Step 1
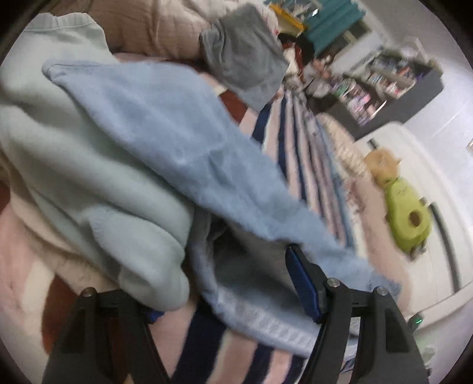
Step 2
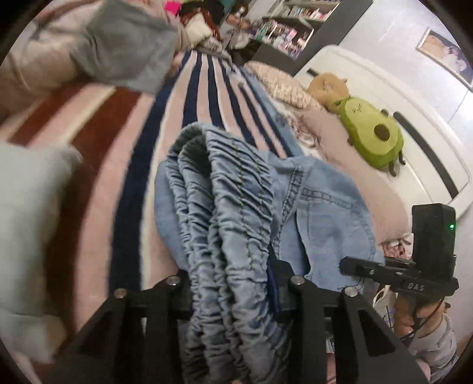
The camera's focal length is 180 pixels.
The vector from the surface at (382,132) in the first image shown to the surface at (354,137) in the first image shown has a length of 0.292 m.
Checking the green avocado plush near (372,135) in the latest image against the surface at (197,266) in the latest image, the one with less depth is the surface at (197,266) in the latest image.
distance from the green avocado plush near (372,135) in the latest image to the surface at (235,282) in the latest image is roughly 0.840 m
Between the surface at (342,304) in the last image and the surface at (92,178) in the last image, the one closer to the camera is the surface at (342,304) in the last image.
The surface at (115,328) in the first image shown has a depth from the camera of 0.081 m.
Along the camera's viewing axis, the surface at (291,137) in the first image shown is 0.530 m out.
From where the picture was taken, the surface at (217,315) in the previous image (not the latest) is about 0.133 m away.
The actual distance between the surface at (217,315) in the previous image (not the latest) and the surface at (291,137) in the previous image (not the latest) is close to 0.532 m.
